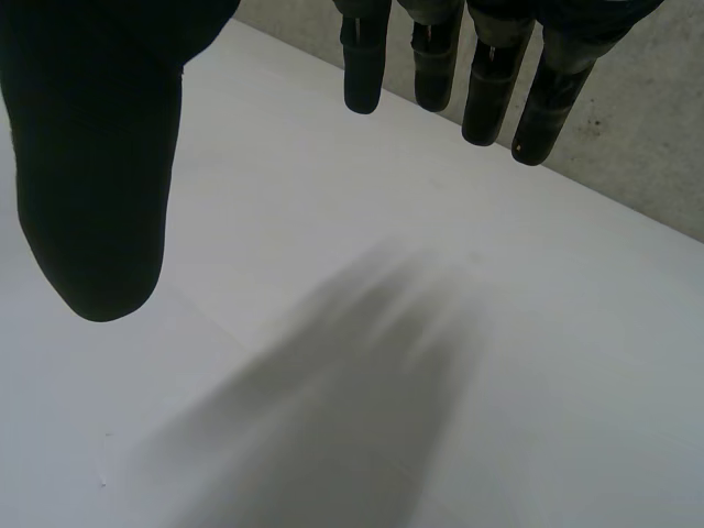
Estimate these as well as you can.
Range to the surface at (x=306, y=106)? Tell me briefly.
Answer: 51.7 cm.
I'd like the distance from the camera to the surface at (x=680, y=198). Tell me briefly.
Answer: Around 54.1 cm.
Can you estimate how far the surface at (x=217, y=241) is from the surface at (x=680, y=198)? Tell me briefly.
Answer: Around 57.3 cm.
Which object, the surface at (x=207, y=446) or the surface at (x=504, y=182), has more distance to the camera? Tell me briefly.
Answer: The surface at (x=504, y=182) is deeper.
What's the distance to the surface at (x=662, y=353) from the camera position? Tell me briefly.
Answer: Its depth is about 31.6 cm.
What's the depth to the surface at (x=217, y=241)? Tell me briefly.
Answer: It's roughly 26.8 cm from the lens.
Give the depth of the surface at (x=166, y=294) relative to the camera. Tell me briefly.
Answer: The camera is 22.7 cm from the surface at (x=166, y=294).
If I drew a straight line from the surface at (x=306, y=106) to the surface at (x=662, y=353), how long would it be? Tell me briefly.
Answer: 42.8 cm or so.
